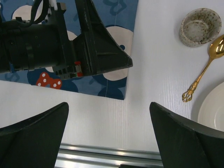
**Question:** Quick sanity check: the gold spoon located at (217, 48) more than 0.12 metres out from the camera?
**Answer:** Yes

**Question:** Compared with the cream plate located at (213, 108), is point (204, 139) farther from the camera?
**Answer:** No

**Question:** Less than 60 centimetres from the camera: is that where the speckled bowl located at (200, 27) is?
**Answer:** Yes

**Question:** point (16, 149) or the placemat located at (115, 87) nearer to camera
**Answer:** point (16, 149)

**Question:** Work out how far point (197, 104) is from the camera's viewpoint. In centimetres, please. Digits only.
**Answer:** 30.5

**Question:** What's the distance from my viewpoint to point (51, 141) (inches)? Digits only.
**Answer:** 4.2

